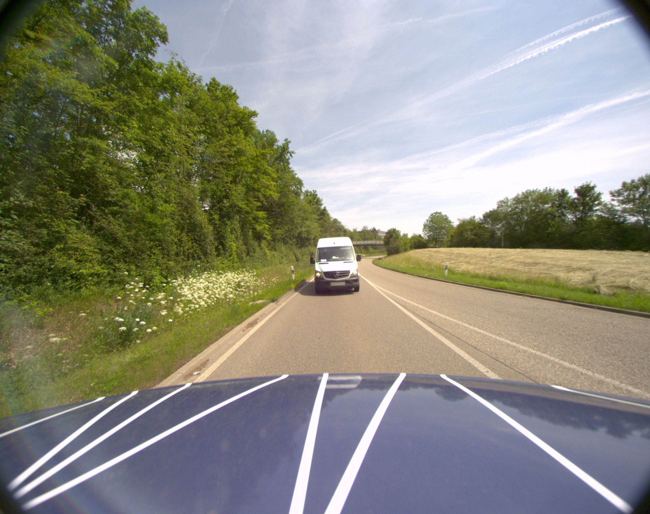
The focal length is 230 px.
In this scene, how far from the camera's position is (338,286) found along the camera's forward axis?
9691 mm

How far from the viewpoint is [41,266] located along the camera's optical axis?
17.1ft

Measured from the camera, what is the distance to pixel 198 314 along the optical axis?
20.9 feet

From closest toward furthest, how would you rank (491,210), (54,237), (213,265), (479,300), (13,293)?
(13,293)
(54,237)
(479,300)
(213,265)
(491,210)

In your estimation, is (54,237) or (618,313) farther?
(618,313)

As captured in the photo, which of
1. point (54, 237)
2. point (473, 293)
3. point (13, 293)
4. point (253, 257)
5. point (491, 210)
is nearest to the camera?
point (13, 293)

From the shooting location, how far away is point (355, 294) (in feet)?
33.4

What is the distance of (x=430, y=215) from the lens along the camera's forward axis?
64.7 m

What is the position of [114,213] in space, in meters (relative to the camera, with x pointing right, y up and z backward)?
(-6.38, 1.37, -6.88)

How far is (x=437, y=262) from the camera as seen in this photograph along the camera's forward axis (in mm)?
25202

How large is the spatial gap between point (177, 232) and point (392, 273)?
16783 mm

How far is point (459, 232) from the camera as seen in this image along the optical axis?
248 ft

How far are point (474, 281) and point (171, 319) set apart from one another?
13271 mm

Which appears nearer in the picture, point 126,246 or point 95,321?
point 95,321

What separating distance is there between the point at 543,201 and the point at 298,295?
52778mm

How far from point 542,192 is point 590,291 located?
48359 millimetres

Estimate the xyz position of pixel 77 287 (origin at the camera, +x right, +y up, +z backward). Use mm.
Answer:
(-6259, -711, -5746)

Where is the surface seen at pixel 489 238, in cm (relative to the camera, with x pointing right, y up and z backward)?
(4259, 548, -5948)

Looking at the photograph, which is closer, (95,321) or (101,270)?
(95,321)

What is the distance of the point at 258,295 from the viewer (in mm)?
10632

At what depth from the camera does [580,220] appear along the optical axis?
122ft

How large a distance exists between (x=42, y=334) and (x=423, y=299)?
1014 cm

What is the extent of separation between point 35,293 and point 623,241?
53.6 meters
